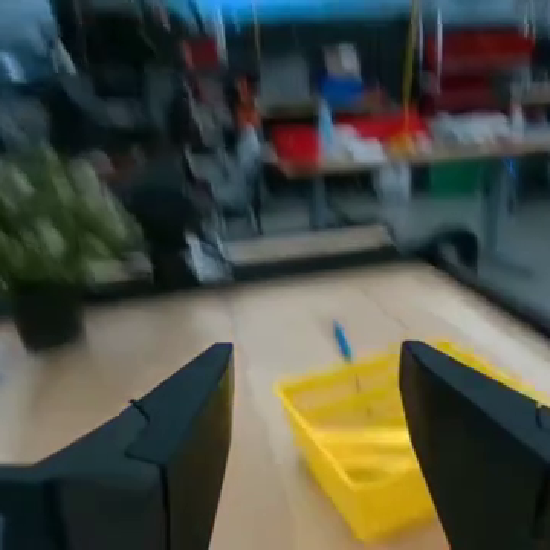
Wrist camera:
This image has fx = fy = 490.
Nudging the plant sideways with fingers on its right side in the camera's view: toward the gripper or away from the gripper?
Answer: away from the gripper
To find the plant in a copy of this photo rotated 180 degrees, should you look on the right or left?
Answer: right
